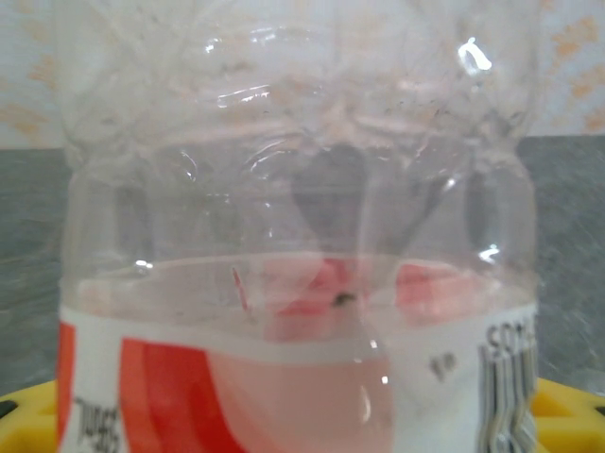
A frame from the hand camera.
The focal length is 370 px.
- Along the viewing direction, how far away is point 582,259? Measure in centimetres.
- 47.0 cm
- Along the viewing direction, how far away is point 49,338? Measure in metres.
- 0.365 m
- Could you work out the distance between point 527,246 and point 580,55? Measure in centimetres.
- 26.7 cm
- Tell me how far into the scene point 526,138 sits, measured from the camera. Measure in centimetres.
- 59.8 cm
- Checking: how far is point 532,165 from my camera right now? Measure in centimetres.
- 56.2 cm
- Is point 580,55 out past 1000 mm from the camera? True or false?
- False
